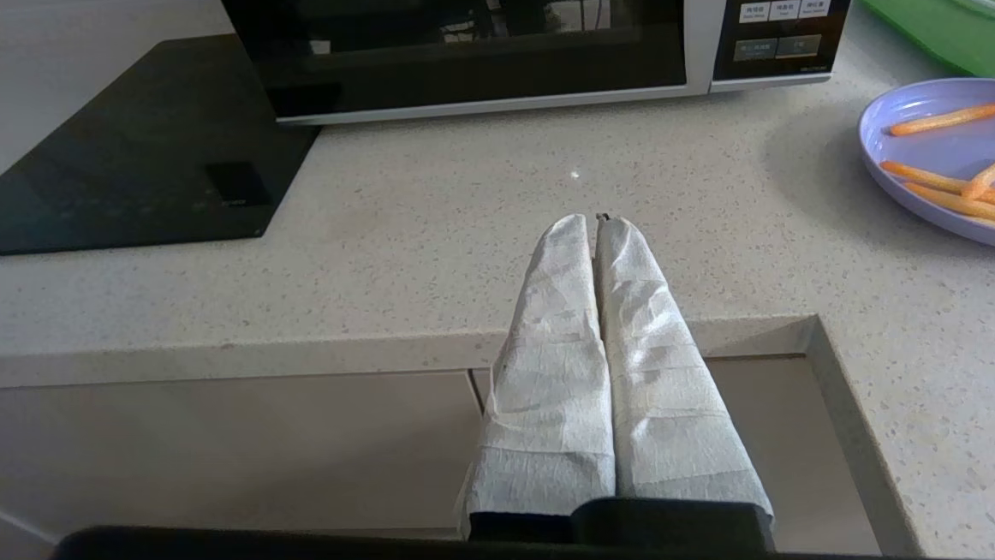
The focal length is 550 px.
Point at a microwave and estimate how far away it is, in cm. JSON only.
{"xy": [390, 37], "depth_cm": 45.6}
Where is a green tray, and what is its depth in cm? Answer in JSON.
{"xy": [984, 43], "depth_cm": 49.6}
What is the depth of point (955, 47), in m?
0.50
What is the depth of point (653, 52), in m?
0.46
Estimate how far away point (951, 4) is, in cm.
55.3
